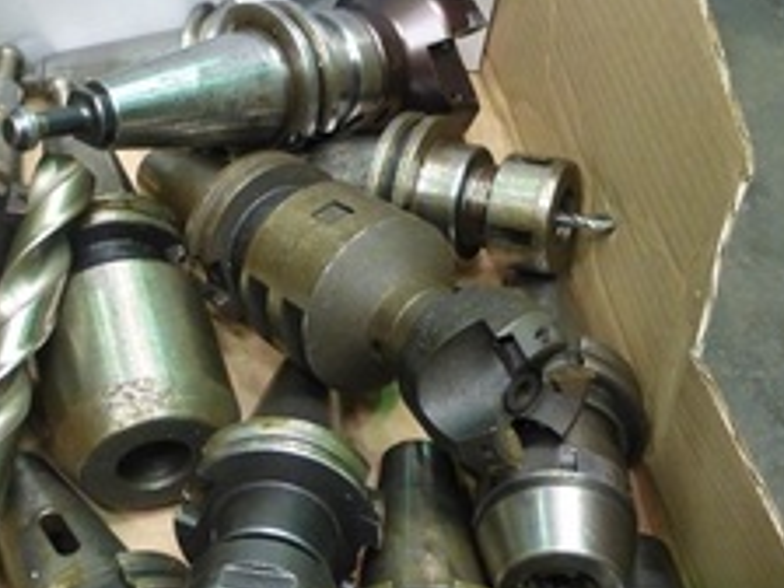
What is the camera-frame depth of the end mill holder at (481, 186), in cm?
46.4
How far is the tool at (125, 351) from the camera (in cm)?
43.4
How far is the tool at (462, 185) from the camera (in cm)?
46.4
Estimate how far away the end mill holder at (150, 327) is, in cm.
43.4
